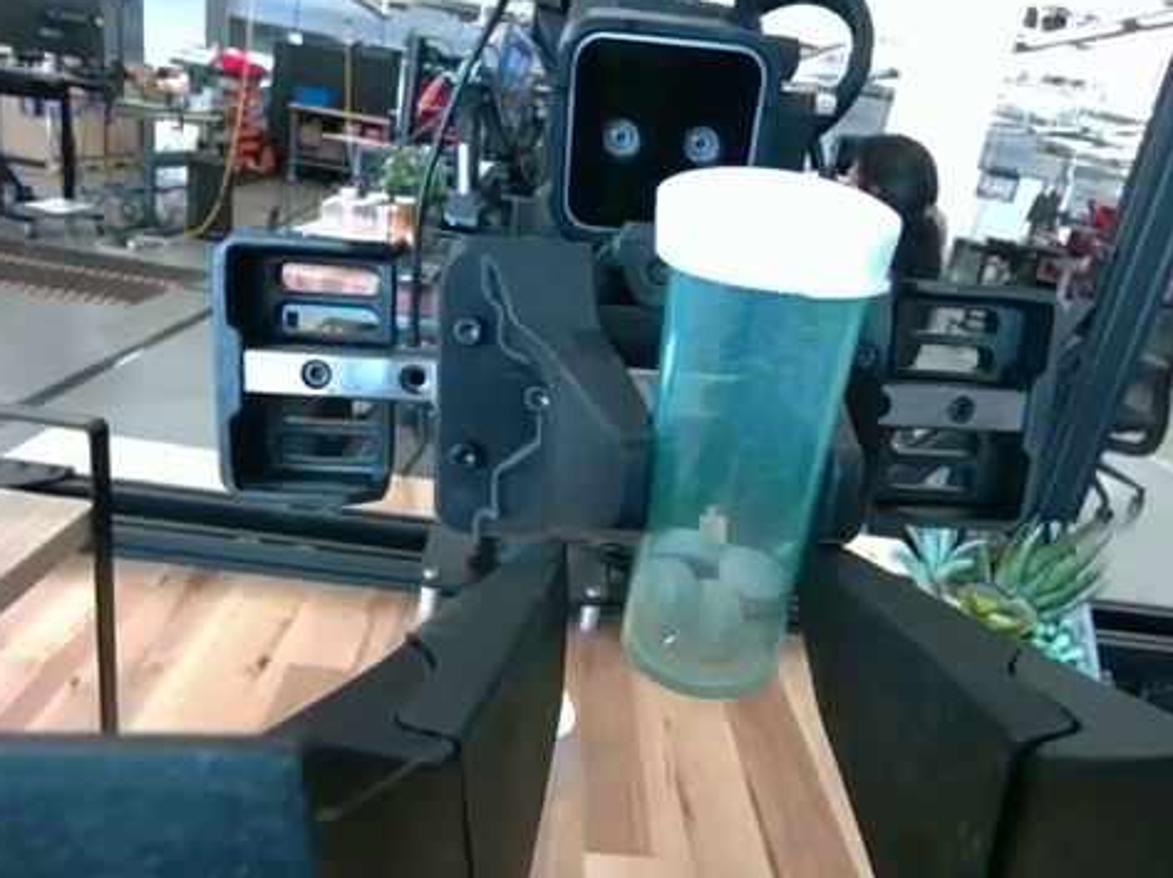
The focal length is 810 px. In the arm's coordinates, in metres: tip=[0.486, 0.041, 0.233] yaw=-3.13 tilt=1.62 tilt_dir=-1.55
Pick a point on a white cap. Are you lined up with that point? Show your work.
White cap: pixel (772, 231)
Spot straight below the gripper: (699, 581)
Gap right in the image ≈ -0.001 m
Gap up in the image ≈ -0.009 m (measured parallel to the ground, though from here the point appears above the landing spot)
Image right, in the arm's axes = (cos(yaw), sin(yaw)) = (cos(-3.13), sin(-3.13)) = (-1.000, -0.012)
Image up, in the arm's axes = (-sin(yaw), cos(yaw)) = (0.012, -1.000)
Move = gap right * image right + gap up * image up = -0.001 * (-1.000, -0.012) + (-0.009) * (0.012, -1.000) = (0.001, 0.009) m
Goal = tip + move = (0.486, 0.041) + (0.001, 0.009) = (0.487, 0.050) m
Length of the move = sqrt(0.001^2 + 0.009^2) = 0.009 m
Lined up (within 0.02 m)? 0.009 < 0.02, so yes
